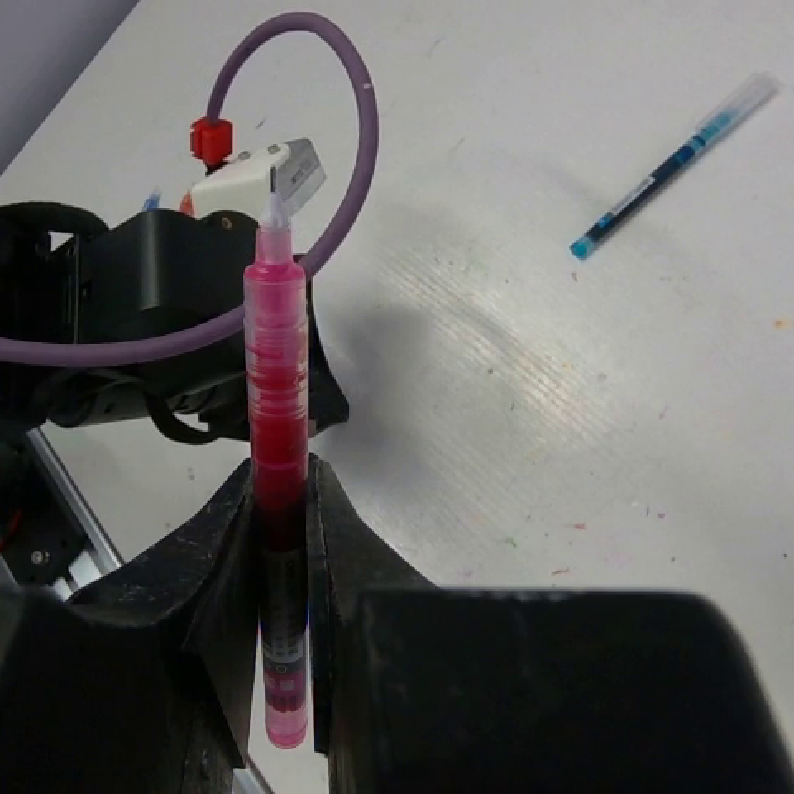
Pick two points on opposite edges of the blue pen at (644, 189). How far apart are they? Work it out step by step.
Physical size ≈ 14.7 cm
Endpoints: (572, 253), (771, 78)
Apparent size = √((771 - 572)² + (253 - 78)²) = 265 px
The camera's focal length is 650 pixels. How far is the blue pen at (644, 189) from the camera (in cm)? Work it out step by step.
Distance from the camera = focal length × physical size / apparent size = 650 × 14.7 / 265 = 36.1 cm
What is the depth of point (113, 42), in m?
0.615
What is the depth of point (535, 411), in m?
0.385
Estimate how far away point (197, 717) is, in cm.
6.1
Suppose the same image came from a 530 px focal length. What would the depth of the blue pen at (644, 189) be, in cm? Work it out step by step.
Distance from the camera = focal length × physical size / apparent size = 530 × 14.7 / 265 = 29.4 cm
